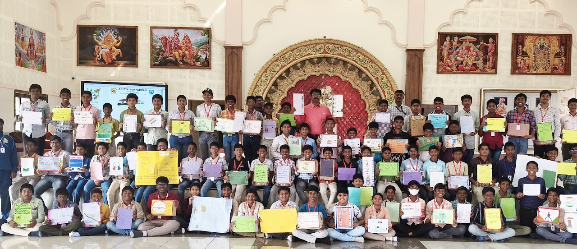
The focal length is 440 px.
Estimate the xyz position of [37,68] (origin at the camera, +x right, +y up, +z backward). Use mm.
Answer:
(-6512, 1463, -11849)

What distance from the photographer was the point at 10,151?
24.8ft

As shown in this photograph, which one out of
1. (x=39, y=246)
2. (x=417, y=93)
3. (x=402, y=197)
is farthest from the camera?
(x=417, y=93)

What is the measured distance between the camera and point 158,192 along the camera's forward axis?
23.4ft

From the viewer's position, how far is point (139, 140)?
824 cm

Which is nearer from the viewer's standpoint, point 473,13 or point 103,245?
point 103,245

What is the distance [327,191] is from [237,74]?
591 centimetres

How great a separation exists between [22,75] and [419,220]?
1014 centimetres

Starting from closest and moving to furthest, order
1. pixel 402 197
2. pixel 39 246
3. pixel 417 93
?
pixel 39 246
pixel 402 197
pixel 417 93

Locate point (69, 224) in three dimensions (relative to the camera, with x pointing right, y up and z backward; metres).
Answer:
(-3.30, -1.51, -6.88)

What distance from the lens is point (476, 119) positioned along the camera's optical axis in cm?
837

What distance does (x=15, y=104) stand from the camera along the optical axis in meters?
11.2

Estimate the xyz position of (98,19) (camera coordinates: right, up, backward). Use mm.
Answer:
(-5308, 2938, -12654)

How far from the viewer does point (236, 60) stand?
41.0 feet

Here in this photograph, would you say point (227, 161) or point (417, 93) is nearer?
point (227, 161)

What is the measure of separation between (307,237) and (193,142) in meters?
2.68

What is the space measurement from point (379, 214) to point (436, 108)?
268cm

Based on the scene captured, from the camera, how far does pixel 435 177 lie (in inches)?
286

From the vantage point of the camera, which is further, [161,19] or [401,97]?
[161,19]

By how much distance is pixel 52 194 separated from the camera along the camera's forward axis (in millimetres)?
7759

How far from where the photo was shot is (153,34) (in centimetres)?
1262

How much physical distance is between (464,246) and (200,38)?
909 centimetres

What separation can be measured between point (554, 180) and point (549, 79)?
6427 mm
